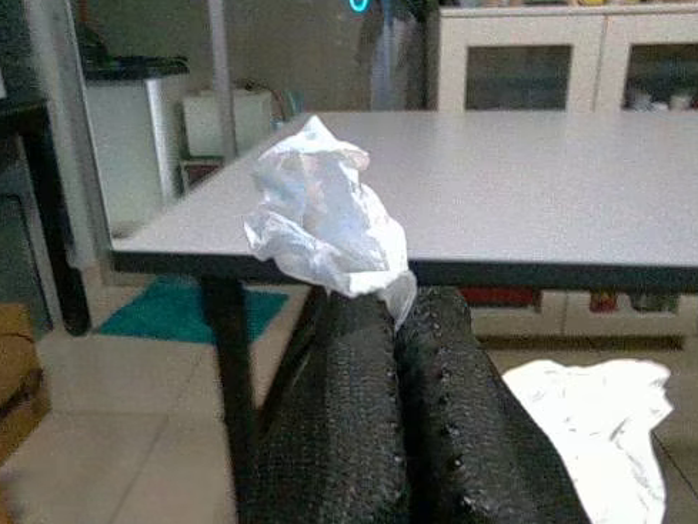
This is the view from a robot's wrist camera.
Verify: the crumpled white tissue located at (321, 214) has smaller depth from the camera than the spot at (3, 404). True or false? true
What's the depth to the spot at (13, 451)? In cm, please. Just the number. 117.8
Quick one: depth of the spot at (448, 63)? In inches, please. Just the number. 49.8
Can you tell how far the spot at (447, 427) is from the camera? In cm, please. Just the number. 6.3
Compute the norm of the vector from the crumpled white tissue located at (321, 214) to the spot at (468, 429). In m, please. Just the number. 0.041
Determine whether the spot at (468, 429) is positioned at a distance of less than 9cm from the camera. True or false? true
